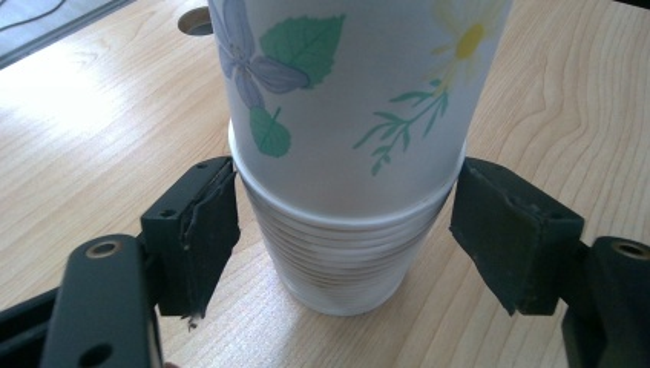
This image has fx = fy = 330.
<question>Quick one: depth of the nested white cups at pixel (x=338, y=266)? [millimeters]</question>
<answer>95</answer>
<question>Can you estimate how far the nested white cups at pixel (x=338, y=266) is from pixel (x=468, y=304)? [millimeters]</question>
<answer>105</answer>
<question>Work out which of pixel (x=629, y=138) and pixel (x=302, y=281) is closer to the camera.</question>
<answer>pixel (x=302, y=281)</answer>
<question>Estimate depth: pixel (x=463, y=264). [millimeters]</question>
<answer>176</answer>
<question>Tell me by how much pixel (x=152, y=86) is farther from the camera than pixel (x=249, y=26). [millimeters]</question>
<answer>207</answer>
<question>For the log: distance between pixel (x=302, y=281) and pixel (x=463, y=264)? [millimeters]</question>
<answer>100</answer>
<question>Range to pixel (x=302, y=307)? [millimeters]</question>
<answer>165</answer>
